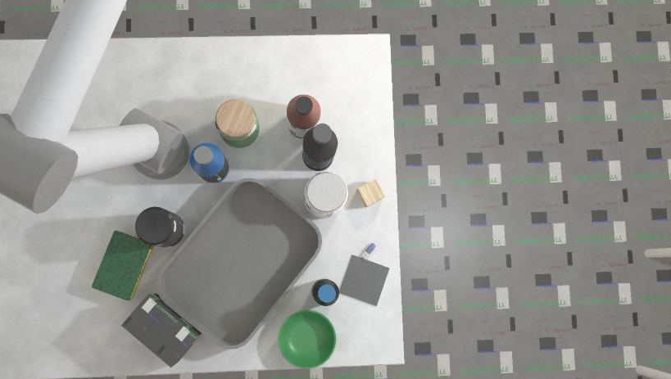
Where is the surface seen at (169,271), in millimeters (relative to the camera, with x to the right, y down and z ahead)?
(-309, 152, 1302)

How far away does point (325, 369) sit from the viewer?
2.228 metres

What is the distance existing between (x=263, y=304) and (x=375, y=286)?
0.212 metres

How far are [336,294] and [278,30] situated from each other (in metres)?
1.350

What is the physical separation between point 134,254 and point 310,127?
1.291 ft

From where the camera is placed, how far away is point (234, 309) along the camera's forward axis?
4.269 ft

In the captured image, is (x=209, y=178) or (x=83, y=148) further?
(x=209, y=178)

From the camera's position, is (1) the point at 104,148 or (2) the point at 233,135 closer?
(1) the point at 104,148

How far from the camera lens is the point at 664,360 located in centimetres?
229.0

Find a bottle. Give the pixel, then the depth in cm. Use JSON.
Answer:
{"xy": [325, 292], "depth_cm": 118.5}

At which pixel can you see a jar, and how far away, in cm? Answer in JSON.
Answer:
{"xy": [237, 124], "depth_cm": 124.0}

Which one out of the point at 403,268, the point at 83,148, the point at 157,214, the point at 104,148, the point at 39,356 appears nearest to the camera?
the point at 83,148

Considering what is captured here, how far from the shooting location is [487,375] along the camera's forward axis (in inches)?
88.73

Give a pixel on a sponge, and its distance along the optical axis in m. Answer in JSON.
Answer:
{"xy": [122, 266], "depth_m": 1.271}

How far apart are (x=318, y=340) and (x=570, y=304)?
1.277 meters

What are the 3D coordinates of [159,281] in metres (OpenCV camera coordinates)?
(-0.315, 0.165, 1.254)

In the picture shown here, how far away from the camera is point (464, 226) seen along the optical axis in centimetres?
230.4

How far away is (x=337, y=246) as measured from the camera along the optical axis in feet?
4.355

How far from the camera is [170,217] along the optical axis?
3.926 feet

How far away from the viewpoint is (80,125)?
132.7 centimetres
